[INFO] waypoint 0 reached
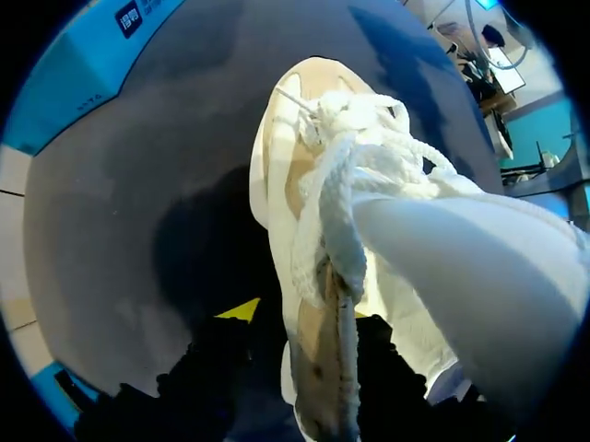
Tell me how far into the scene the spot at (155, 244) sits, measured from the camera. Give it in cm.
about 12.6 cm
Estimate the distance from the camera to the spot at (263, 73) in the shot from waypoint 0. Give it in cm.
about 14.5 cm
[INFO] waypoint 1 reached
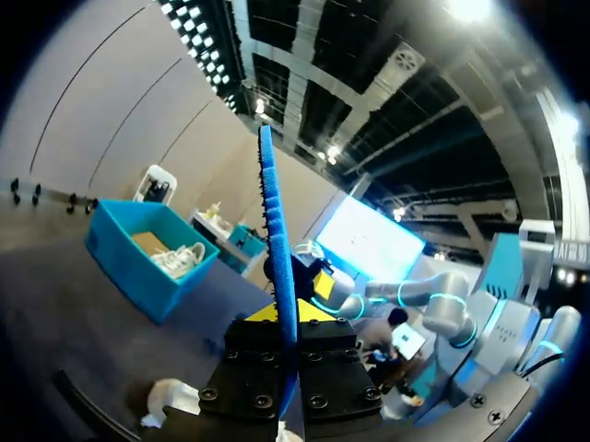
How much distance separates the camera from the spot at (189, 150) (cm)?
about 208.1 cm
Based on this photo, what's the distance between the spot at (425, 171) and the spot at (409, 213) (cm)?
about 204.7 cm
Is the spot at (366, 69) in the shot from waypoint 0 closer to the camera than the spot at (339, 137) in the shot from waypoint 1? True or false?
true
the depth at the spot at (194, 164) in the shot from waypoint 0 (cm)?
about 13.3 cm
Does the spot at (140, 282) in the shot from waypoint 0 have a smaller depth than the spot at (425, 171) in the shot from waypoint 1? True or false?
true
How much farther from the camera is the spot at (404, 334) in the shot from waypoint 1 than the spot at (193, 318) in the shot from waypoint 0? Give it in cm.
187.7 cm
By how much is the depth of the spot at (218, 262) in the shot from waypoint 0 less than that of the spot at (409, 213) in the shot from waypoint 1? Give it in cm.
583.2 cm
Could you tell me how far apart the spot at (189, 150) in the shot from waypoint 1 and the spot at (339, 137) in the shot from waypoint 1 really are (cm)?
about 439.6 cm
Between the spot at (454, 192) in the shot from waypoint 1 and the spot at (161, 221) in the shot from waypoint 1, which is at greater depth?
the spot at (454, 192) in the shot from waypoint 1
